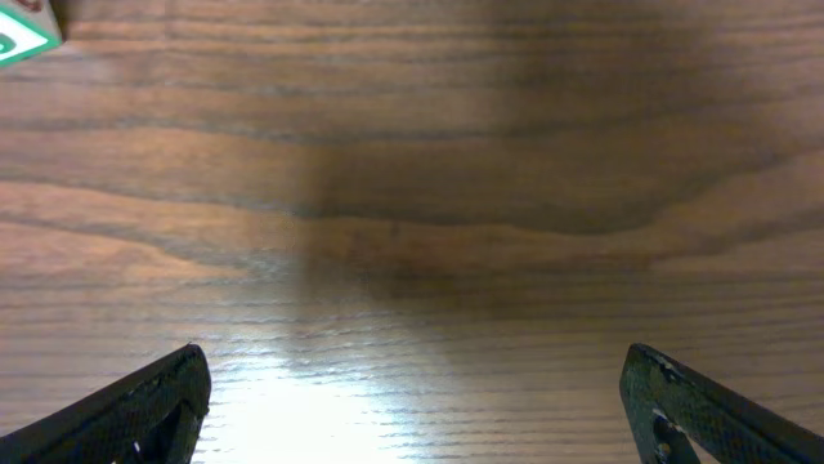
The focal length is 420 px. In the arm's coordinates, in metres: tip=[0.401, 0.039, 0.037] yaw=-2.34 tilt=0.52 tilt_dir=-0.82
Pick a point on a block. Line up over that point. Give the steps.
Block: pixel (30, 31)
Going straight down, the gripper lands at: (404, 346)
Gap right in the image: about -0.126 m
Gap up in the image: about 0.104 m
Image right, in the arm's axes = (cos(yaw), sin(yaw)) = (cos(-2.34), sin(-2.34)) = (-0.696, -0.718)
Image up, in the arm's axes = (-sin(yaw), cos(yaw)) = (0.718, -0.696)
Move = gap right * image right + gap up * image up = -0.126 * (-0.696, -0.718) + 0.104 * (0.718, -0.696) = (0.162, 0.018) m
New position = tip + move = (0.401, 0.039) + (0.162, 0.018) = (0.563, 0.057) m
Length of the move = sqrt(0.162^2 + 0.018^2) = 0.163 m
Lined up already (within 0.02 m)? 0.163 >= 0.02, so no
